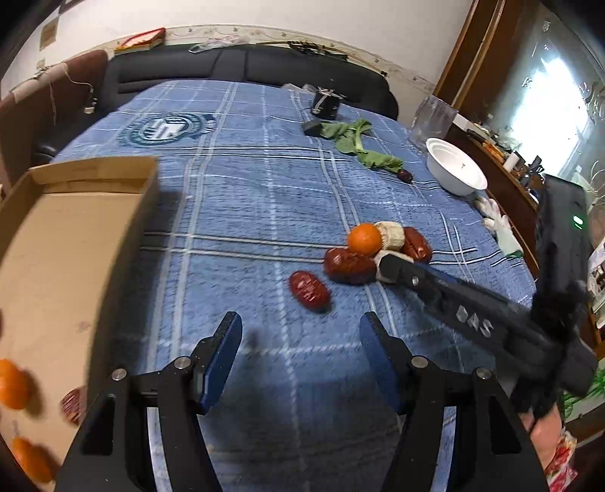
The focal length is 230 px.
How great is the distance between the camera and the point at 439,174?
34.9 centimetres

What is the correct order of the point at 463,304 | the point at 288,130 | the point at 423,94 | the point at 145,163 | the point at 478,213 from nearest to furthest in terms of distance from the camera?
the point at 463,304
the point at 145,163
the point at 288,130
the point at 478,213
the point at 423,94

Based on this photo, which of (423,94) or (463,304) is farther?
(423,94)

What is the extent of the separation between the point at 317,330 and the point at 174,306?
0.096 meters

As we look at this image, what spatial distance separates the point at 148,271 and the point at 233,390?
0.099 m

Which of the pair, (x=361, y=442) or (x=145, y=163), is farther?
(x=145, y=163)

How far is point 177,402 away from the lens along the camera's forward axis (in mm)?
53

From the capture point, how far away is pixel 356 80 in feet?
3.225

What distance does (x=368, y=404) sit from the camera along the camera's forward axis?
124 millimetres

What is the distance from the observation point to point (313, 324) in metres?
0.152

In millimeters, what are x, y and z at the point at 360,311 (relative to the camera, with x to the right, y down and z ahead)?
(44, 42, 167)

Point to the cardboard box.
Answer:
(76, 235)

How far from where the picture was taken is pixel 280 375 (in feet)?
0.409

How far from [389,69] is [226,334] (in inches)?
64.97

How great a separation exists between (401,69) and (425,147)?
117.8cm

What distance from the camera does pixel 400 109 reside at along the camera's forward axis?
1.247m

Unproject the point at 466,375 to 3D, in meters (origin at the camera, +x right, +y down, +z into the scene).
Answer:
(0.064, 0.047, 0.065)

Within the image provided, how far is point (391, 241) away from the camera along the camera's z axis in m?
0.192
